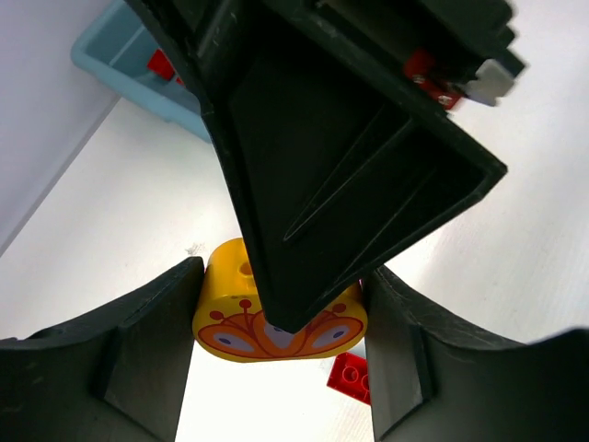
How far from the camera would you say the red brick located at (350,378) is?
29.3 centimeters

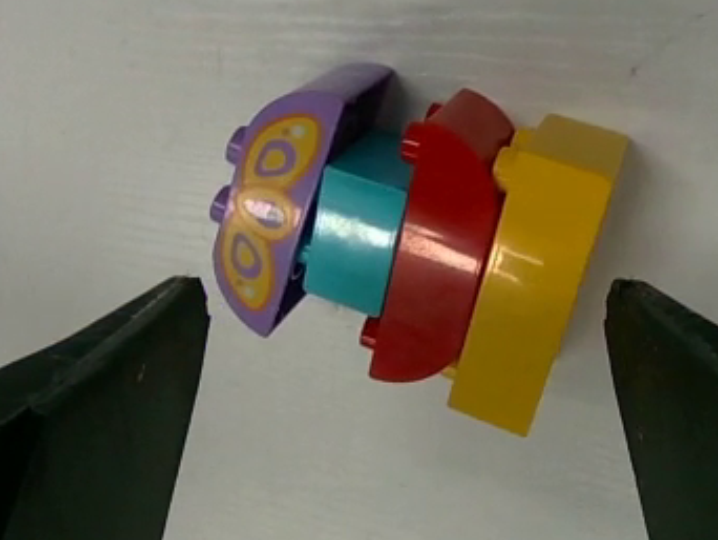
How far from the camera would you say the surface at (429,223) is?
17.0 centimeters

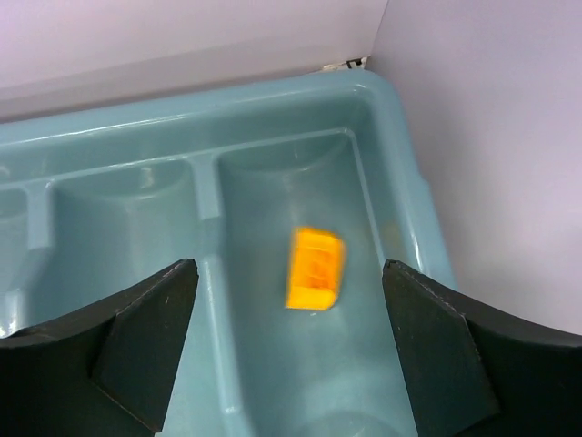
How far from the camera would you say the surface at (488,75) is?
18.3 centimeters

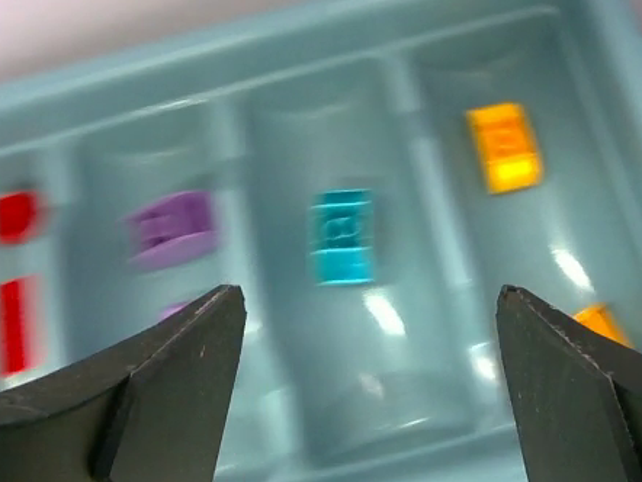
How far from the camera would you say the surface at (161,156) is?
43.5 centimeters

